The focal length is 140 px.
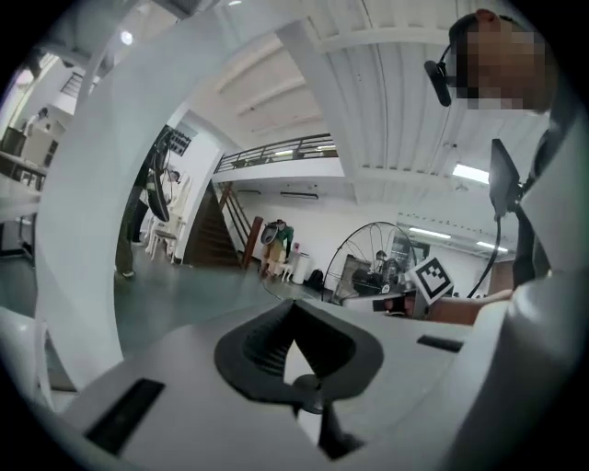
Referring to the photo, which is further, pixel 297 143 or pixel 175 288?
pixel 297 143

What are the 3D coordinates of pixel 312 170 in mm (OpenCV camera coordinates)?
(429, -1381, 2929)

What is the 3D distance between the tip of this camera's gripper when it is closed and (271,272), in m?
3.161

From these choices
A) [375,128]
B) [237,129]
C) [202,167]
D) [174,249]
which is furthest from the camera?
[237,129]

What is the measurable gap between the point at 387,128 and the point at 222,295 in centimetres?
308.6

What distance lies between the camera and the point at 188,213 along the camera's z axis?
2018 millimetres

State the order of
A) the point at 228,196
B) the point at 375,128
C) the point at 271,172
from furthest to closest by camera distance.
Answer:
1. the point at 228,196
2. the point at 271,172
3. the point at 375,128

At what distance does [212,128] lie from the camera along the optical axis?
496.7 cm

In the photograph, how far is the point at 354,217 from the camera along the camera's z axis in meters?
3.577

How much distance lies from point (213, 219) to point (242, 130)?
5391mm

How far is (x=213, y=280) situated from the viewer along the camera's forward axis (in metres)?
1.931

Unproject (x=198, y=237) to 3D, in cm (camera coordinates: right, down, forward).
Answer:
(-216.3, 13.5, 277.9)

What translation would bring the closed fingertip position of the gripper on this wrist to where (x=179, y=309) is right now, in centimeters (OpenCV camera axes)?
(-102.8, 64.8, 82.4)

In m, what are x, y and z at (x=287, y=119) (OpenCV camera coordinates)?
(-0.259, -5.136, 5.229)

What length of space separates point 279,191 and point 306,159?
1965mm

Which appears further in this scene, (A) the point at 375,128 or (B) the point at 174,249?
(B) the point at 174,249

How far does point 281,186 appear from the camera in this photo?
4482mm

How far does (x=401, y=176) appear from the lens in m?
1.976

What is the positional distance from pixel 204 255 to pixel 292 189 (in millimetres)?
3192

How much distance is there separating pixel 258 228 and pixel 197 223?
1.518 meters

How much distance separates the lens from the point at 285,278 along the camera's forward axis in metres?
3.577

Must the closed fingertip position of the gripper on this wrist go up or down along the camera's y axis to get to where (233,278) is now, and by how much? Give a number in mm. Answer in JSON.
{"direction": "down", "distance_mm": 809}

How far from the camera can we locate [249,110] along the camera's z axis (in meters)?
5.035

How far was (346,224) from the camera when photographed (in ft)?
11.957

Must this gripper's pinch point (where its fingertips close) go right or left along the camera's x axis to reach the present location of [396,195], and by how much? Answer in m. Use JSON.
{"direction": "right", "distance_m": 2.450}

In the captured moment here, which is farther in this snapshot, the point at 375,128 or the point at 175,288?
the point at 375,128

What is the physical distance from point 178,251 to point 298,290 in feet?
8.144
